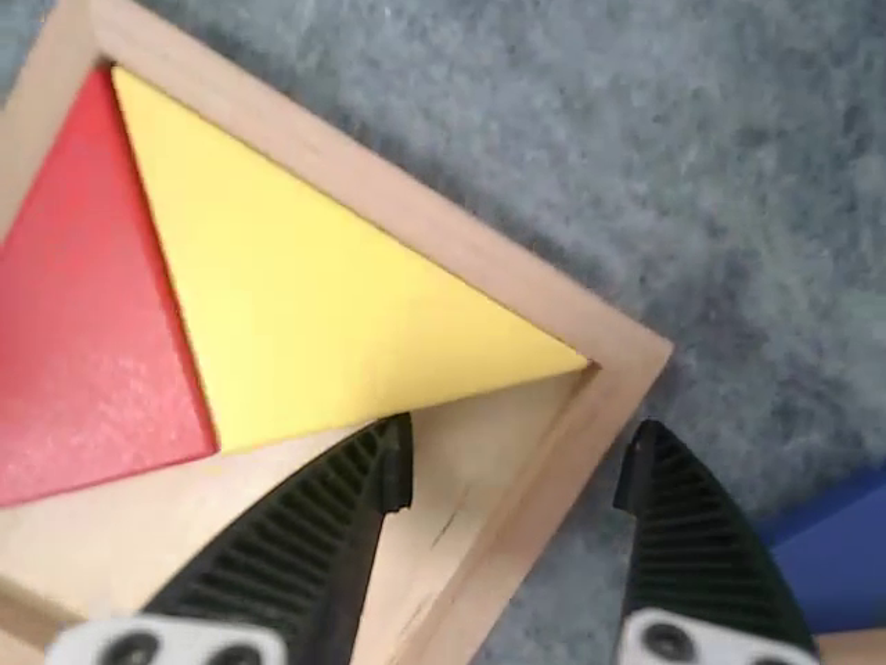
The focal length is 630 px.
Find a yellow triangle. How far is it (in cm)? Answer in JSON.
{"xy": [321, 326], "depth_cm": 11.5}
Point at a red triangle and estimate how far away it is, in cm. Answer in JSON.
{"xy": [100, 391], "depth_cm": 11.6}
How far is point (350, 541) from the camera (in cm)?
9.2
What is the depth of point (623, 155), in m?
0.121
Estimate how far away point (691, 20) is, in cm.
11.8
